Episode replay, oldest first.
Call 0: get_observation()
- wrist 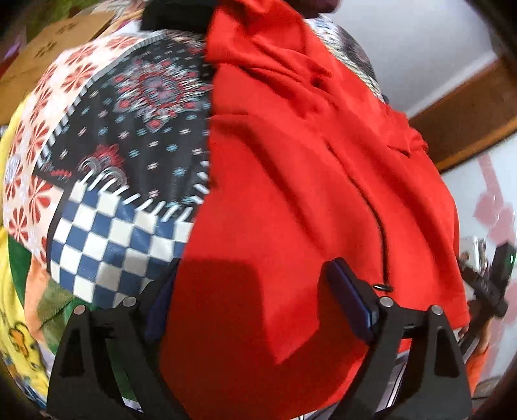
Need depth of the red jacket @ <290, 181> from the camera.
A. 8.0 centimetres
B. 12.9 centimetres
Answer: B
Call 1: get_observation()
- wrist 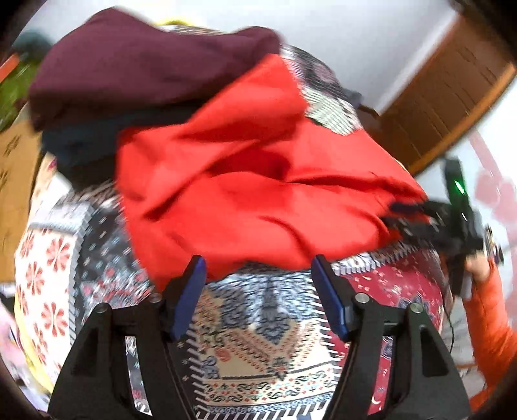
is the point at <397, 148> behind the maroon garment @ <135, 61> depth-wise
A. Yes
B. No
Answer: A
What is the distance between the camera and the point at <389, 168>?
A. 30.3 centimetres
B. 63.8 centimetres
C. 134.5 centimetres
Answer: A
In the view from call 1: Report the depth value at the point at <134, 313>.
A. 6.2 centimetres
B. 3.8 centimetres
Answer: A
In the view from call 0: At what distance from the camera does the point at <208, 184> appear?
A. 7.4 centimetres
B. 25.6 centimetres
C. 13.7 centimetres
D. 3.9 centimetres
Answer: C
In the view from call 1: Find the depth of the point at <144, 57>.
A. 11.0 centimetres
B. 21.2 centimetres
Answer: A
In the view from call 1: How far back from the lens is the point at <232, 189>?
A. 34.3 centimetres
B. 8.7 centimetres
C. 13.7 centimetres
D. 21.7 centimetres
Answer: D
